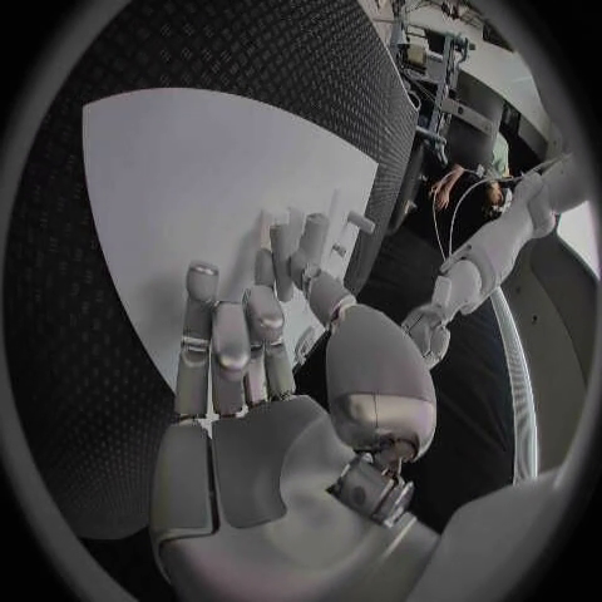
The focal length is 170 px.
23 centimetres — is the point at x=220, y=257 closer than that to the camera?
A: Yes
B: No
-> A
What's the straight distance from the point at x=220, y=257 over to the point at x=187, y=188?
A: 23 centimetres
B: 14 centimetres
C: 5 centimetres
D: 8 centimetres
-> C
The point at x=247, y=144 — depth?
A: 4 centimetres
B: 9 centimetres
C: 2 centimetres
-> B
Need the closer of the point at x=290, y=128 and the point at x=319, y=147 to the camera.
A: the point at x=319, y=147
B: the point at x=290, y=128
-> B
what is distance of the point at x=187, y=188 to the camera
A: 1 centimetre
B: 8 centimetres
C: 2 centimetres
D: 4 centimetres
-> B
Measure the point at x=290, y=128 to the point at x=247, y=144, straight line.
A: 6 centimetres
B: 4 centimetres
-> B
distance camera the point at x=327, y=197
A: 19 centimetres
B: 29 centimetres
-> A
